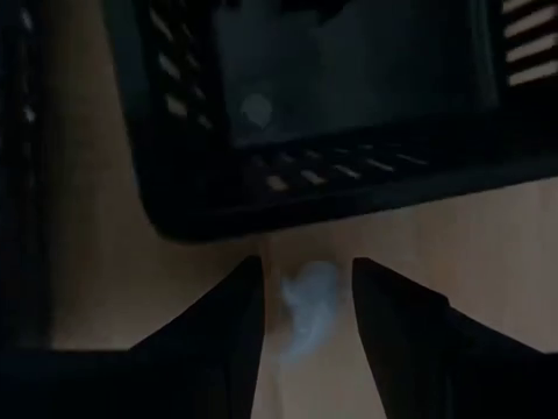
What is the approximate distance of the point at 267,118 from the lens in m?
0.107

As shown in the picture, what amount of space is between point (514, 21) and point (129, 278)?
13.4 centimetres

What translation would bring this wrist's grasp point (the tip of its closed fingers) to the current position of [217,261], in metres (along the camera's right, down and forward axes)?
(-0.029, -0.005, 0.001)

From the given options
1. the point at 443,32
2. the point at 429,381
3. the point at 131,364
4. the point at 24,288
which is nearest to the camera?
the point at 131,364

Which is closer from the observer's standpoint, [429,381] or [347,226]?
[429,381]

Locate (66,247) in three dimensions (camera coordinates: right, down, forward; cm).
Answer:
(-5.8, 1.0, 10.3)

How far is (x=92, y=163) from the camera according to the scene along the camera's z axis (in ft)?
0.336

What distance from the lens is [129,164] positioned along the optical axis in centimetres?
10.4

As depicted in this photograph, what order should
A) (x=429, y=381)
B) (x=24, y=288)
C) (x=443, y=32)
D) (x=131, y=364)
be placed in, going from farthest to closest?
(x=443, y=32) → (x=24, y=288) → (x=429, y=381) → (x=131, y=364)

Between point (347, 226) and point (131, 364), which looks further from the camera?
point (347, 226)

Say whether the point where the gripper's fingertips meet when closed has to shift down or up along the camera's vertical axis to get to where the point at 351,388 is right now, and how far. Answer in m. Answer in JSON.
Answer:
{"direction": "down", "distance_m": 0.038}

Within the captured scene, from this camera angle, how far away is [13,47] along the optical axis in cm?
8.4

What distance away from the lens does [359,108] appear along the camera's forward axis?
0.365 ft

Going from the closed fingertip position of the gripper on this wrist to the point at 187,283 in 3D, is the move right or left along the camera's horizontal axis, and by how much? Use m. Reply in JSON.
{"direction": "left", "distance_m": 0.038}

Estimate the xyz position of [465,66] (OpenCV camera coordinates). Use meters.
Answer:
(0.058, -0.044, 0.115)

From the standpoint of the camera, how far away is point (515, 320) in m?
0.128

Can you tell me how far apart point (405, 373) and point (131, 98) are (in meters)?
0.070

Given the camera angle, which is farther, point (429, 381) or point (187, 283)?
point (187, 283)

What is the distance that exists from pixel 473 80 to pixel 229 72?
0.247 feet

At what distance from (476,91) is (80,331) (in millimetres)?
138

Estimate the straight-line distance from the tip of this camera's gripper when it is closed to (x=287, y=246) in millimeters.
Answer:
13

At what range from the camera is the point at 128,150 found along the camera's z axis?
0.104 m

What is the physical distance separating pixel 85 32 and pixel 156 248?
60 millimetres

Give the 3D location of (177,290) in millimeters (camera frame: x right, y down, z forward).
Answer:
(-29, 23, 109)

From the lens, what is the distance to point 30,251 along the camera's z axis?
0.093 m

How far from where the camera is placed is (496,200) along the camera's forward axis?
12.3 cm

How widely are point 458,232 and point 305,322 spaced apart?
0.190 feet
